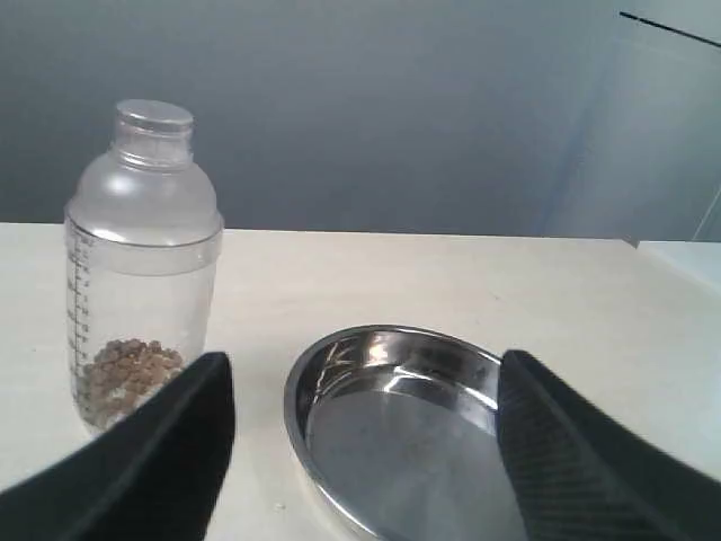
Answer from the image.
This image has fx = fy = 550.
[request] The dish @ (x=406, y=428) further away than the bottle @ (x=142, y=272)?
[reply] Yes.
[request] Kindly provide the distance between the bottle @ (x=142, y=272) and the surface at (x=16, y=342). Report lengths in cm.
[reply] 20.8 centimetres.
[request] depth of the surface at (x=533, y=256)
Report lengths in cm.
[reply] 86.9 centimetres.
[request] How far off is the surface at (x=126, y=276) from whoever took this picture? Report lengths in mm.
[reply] 309 millimetres.
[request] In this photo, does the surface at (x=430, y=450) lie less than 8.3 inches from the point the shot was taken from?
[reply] No.
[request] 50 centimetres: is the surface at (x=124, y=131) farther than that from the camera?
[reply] No.
